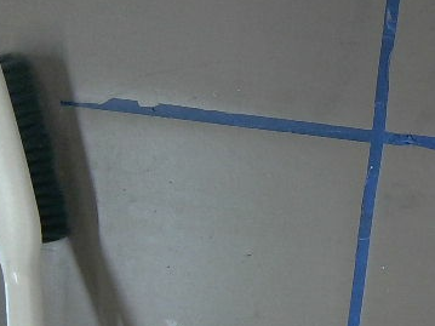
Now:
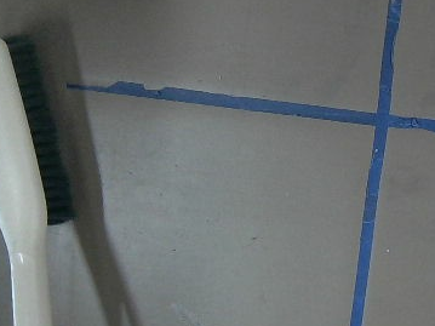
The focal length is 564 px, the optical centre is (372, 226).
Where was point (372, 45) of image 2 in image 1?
[368, 62]
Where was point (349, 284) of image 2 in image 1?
[345, 301]
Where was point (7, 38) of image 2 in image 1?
[0, 56]
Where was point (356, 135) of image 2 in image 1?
[352, 151]
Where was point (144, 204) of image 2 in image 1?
[139, 221]
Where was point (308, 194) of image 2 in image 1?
[303, 211]
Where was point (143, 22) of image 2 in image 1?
[137, 39]
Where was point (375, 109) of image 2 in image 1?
[370, 126]
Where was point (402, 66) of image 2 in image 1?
[398, 83]
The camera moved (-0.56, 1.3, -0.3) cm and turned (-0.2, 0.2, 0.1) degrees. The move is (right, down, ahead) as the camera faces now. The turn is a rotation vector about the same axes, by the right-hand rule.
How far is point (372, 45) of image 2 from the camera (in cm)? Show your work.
In image 1: (368, 62)
Lens distortion: small
With the camera's turn undone = (368, 62) rotated by (0.2, -0.2, -0.1) degrees = (366, 60)
Parallax in y = 60 - 45 = 15 px
Pixels from centre = 60 - 226 = -166 px
Depth = (focal length * move down - pixels from centre * move ahead) / parallax = (564 * 1.3 - (-166) * (-0.3)) / 15 = (733.2 - 49.8) / 15 = 683.4 / 15 = 45.6 cm
